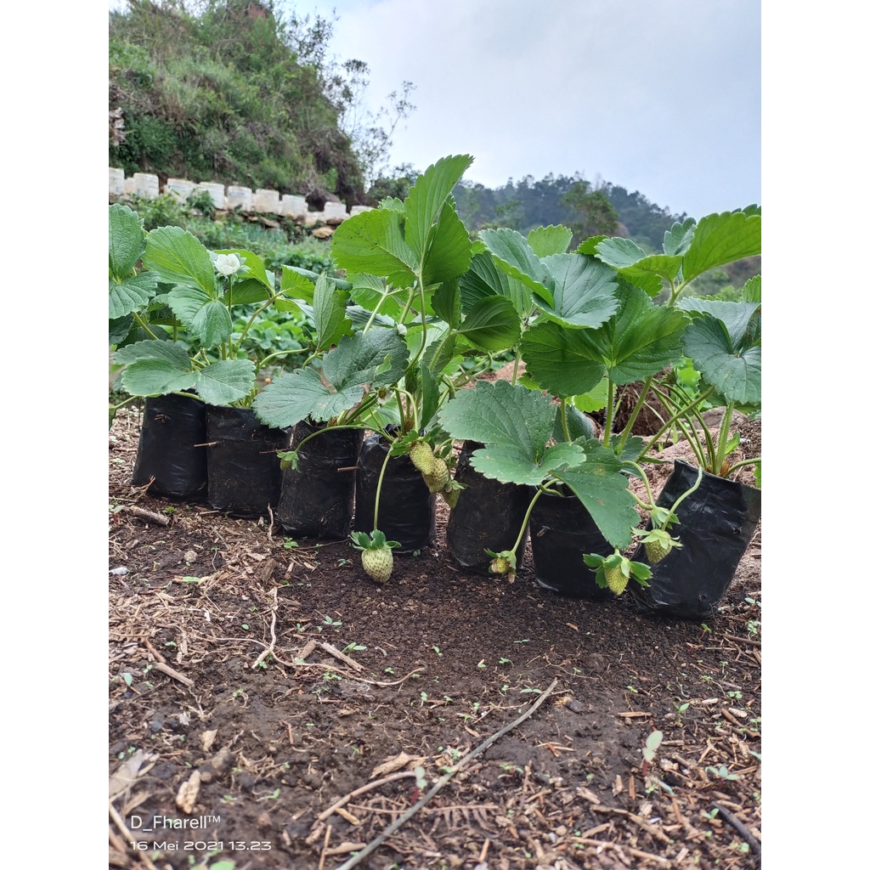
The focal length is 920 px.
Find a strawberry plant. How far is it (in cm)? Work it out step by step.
Location: (397, 330)
Endpoints: (373, 533), (441, 160)
Apparent size = sqrt((441 - 373)^2 + (533 - 160)^2) = 379 px
Physical size ≈ 35.4 cm
Distance from the camera = focal length * physical size / apparent size = 920 * 35.4 / 379 = 85.9 cm
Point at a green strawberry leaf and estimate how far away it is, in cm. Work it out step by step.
Location: (333, 379)
Endpoints: (258, 418), (403, 345)
Apparent size = sqrt((403 - 258)^2 + (418 - 345)^2) = 162 px
Physical size ≈ 15.0 cm
Distance from the camera = focal length * physical size / apparent size = 920 * 15.0 / 162 = 85.2 cm
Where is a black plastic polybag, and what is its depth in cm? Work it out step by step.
Location: (702, 545)
Endpoints: (669, 614), (726, 480)
Apparent size = sqrt((726 - 669)^2 + (614 - 480)^2) = 146 px
Physical size ≈ 13.1 cm
Distance from the camera = focal length * physical size / apparent size = 920 * 13.1 / 146 = 82.5 cm
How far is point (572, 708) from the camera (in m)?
0.721
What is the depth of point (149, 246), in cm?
92.7
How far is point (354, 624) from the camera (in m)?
0.806
